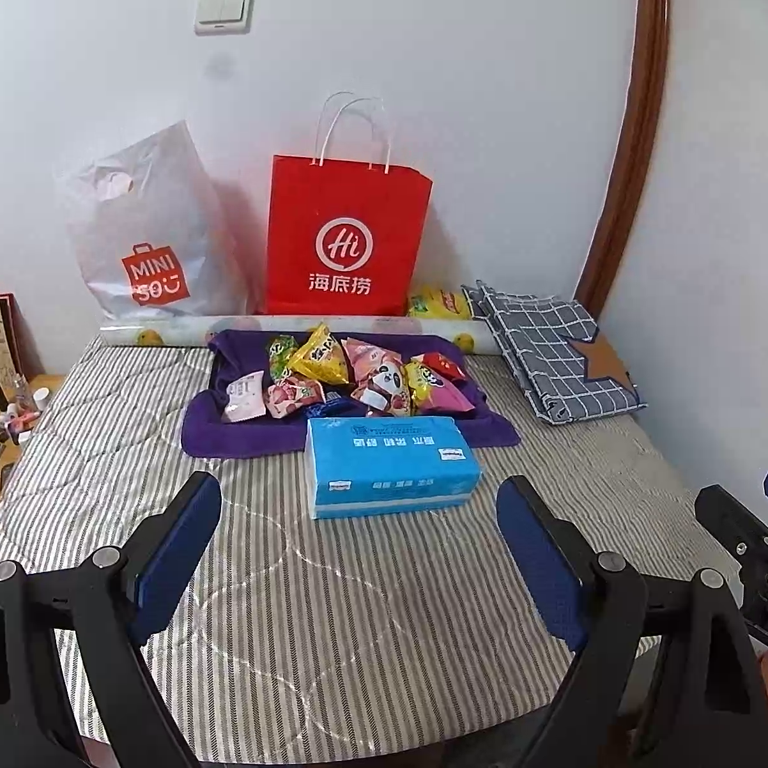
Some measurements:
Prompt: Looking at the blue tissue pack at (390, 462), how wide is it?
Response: 9.5 cm

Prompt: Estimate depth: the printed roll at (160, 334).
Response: 52.2 cm

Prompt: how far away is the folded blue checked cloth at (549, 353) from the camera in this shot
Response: 61.3 cm

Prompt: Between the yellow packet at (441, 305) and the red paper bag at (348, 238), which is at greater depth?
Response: the yellow packet

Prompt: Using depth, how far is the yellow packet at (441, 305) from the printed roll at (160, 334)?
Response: 48.1 cm

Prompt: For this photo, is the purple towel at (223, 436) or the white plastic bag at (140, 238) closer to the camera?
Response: the purple towel

